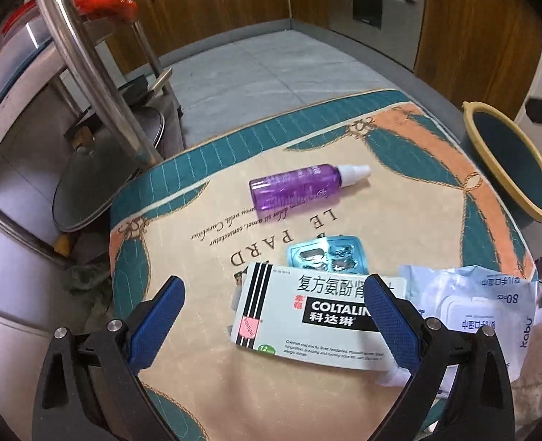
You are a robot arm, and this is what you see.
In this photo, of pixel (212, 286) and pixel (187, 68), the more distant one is pixel (187, 68).
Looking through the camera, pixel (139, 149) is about 25 cm away.
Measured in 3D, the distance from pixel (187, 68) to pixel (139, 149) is 113 cm.
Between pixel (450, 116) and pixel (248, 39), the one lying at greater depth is pixel (248, 39).
